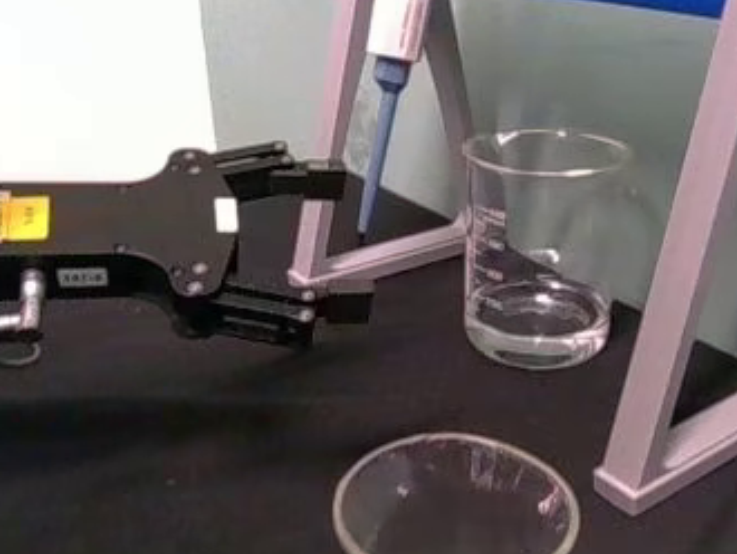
Q1. depth from camera for the surface at (240, 41)
A1. Approximately 101.1 centimetres.

Q2. depth from camera for the surface at (702, 249)
A2. Approximately 34.2 centimetres.

Q3. depth from camera for the surface at (347, 103)
A3. Approximately 56.3 centimetres.

Q4. depth from camera for the surface at (481, 340)
A4. Approximately 50.8 centimetres.

Q5. depth from camera for the surface at (523, 380)
A5. Approximately 48.3 centimetres.

